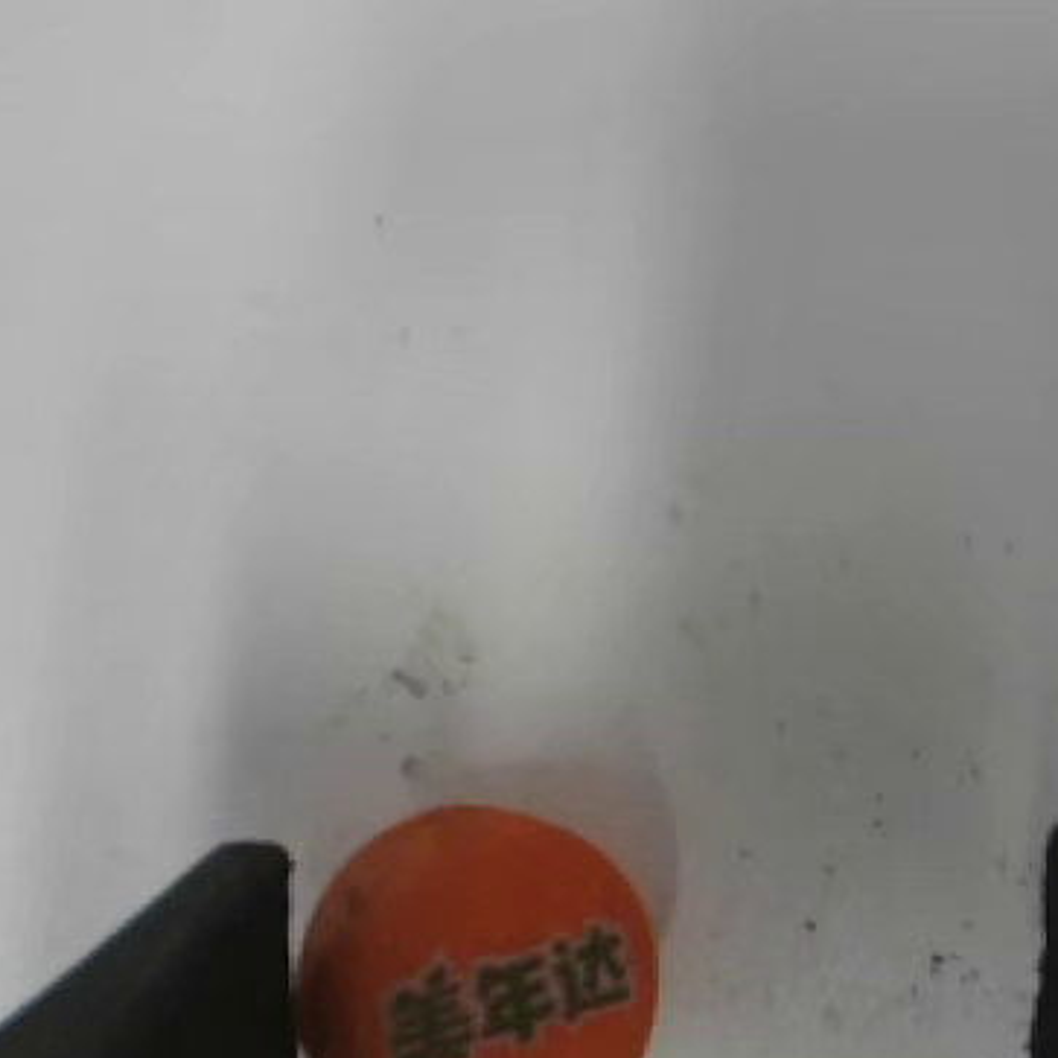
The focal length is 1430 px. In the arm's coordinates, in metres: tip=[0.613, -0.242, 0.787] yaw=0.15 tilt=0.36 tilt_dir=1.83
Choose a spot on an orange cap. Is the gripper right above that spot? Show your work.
Orange cap: at (479, 969)
Where the gripper would land: (669, 945)
Error right in the image ≈ -0.015 m
Error up in the image ≈ -0.001 m
Image right, in the arm's axes = (cos(yaw), sin(yaw)) = (cos(0.15), sin(0.15)) = (0.989, 0.149)
Image up, in the arm's axes = (-sin(yaw), cos(yaw)) = (-0.149, 0.989)
Move = error right * image right + error up * image up = -0.015 * (0.989, 0.149) + (-0.001) * (-0.149, 0.989) = (-0.015, -0.003) m
New position = tip + move = (0.613, -0.242) + (-0.015, -0.003) = (0.598, -0.245) m
Length of the move = sqrt((-0.015)^2 + (-0.003)^2) = 0.015 m
Lined up (within 0.02 m)? 0.015 < 0.02, so yes
